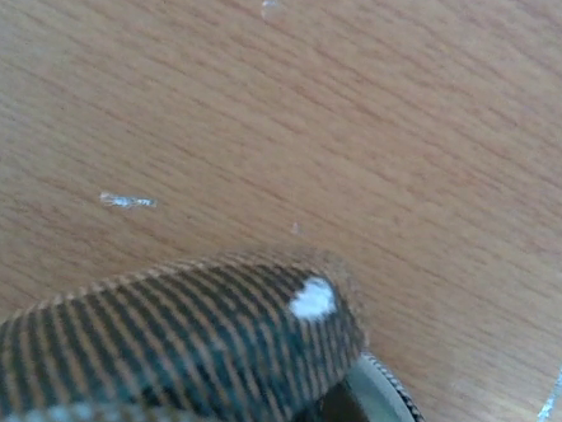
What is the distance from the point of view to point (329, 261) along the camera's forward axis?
0.095 meters

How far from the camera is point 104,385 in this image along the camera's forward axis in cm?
7.9

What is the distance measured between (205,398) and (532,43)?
3.16 inches

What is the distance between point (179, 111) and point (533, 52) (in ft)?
0.204

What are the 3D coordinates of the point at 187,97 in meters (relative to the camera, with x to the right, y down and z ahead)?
(-0.017, -0.020, 0.090)

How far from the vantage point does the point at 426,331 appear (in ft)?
0.317

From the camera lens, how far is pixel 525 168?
3.44 inches

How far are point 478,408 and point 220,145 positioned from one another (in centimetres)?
7.3

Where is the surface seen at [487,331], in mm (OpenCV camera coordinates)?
(40, 23, 96)

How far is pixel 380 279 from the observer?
0.095 m

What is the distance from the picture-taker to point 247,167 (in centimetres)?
9.2

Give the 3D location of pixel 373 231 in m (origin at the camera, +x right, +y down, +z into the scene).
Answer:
(0.017, 0.004, 0.093)

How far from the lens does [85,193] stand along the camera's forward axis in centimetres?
9.6

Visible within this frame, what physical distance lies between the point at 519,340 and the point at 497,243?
0.067 feet

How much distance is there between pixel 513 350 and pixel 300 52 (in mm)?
70

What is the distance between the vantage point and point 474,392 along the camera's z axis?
99mm

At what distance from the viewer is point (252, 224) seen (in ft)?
0.309

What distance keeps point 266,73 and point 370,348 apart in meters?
0.056
